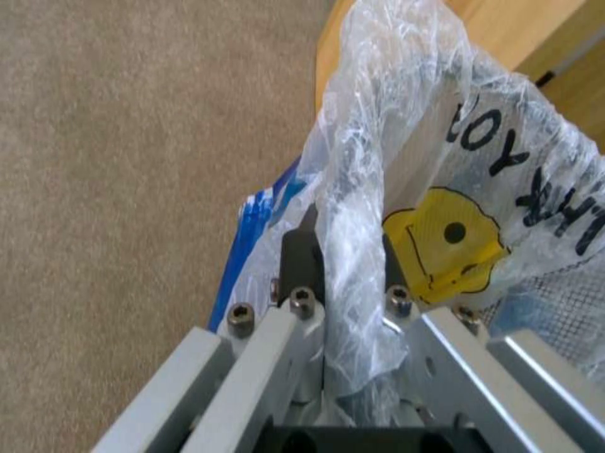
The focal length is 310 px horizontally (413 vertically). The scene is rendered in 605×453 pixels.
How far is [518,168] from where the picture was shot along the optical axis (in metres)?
0.18

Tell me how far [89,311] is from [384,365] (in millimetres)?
405

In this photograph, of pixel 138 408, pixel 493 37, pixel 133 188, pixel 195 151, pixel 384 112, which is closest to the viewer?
pixel 138 408

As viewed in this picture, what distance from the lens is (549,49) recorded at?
222mm

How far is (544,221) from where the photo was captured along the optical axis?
194mm

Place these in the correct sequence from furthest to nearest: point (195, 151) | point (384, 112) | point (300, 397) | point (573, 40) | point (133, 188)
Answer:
point (195, 151)
point (133, 188)
point (573, 40)
point (384, 112)
point (300, 397)

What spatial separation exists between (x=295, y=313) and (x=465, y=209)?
170 mm

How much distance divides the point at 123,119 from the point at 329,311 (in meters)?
0.48

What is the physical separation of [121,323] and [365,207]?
38.4cm

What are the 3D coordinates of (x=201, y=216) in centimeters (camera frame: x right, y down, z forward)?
(-15.0, -1.5, 46.8)

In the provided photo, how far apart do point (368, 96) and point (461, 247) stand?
0.483 feet

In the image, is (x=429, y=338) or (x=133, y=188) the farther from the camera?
(x=133, y=188)

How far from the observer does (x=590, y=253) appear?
187 mm

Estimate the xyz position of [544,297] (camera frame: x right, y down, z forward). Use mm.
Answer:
(172, 36, 212)

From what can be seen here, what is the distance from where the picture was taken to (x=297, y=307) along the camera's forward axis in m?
0.10

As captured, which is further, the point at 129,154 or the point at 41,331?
the point at 129,154

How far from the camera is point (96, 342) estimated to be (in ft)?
1.21

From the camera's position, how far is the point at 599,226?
0.18 meters

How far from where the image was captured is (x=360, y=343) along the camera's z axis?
0.313 feet

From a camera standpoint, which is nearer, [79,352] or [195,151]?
[79,352]

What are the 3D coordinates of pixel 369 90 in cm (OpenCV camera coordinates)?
(2.9, -4.3, 12.7)

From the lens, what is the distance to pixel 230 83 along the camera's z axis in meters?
0.57

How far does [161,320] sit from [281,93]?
0.39 m
